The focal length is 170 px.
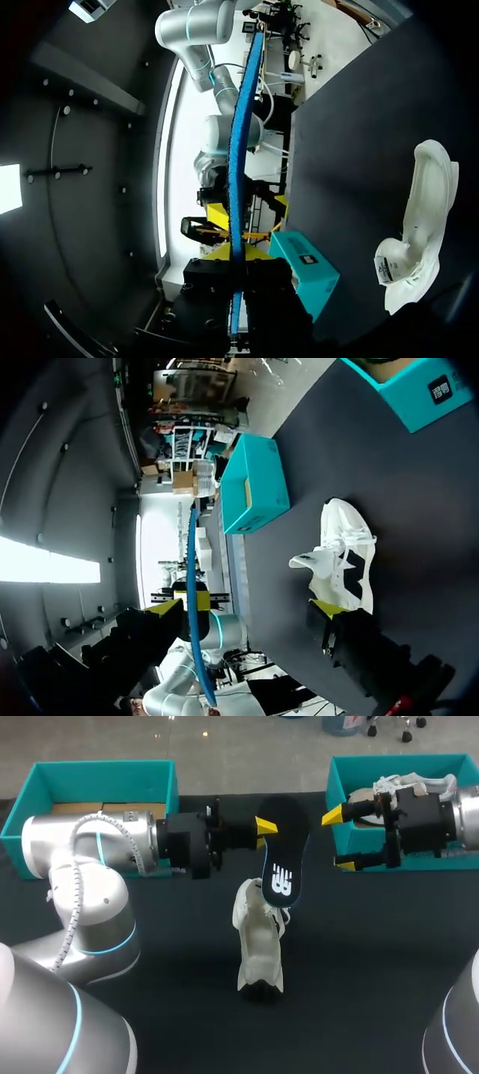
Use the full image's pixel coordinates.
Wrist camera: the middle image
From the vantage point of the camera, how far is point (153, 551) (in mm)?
4318

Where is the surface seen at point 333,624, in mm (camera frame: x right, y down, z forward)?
(47, 45, 69)

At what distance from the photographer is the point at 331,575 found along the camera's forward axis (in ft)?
0.843

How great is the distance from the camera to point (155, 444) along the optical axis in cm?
270.5

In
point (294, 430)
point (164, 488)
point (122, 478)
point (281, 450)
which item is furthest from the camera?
point (164, 488)

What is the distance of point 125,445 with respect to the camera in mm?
3021

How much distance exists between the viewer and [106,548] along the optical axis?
357.0 cm

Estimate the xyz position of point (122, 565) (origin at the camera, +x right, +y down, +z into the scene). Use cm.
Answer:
(-328.4, 79.3, 395.9)

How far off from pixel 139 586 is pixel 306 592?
477.2 cm

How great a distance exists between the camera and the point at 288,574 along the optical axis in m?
0.565

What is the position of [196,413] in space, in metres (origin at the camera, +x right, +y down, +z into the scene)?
(-0.812, -2.310, 2.504)

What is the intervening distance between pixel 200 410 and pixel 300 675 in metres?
3.734

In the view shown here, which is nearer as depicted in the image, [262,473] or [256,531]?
[262,473]

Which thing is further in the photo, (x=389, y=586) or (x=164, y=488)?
(x=164, y=488)

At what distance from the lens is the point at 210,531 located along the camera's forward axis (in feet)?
7.031

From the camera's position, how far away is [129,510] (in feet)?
13.990

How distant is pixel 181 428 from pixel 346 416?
10.733 ft

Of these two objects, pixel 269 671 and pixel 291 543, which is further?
pixel 269 671

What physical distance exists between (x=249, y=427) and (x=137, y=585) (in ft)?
15.373

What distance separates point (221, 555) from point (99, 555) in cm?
370.4

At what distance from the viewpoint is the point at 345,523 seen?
0.280 m

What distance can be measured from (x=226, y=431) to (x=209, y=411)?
1.798 ft

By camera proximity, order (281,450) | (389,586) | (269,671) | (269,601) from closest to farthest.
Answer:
(389,586) → (281,450) → (269,601) → (269,671)
